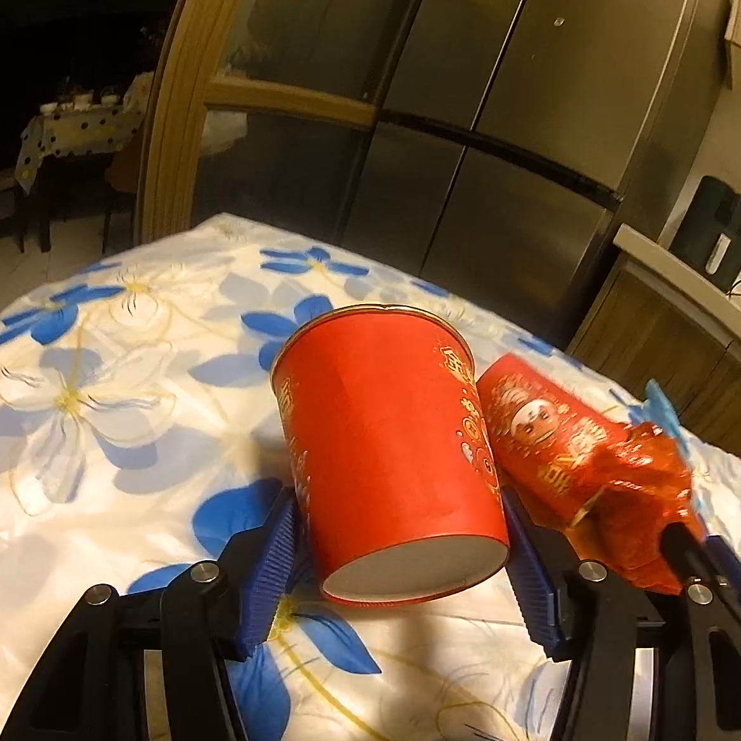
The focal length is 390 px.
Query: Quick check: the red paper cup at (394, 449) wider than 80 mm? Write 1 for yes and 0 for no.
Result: 0
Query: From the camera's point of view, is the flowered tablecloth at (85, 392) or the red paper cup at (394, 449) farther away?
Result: the flowered tablecloth
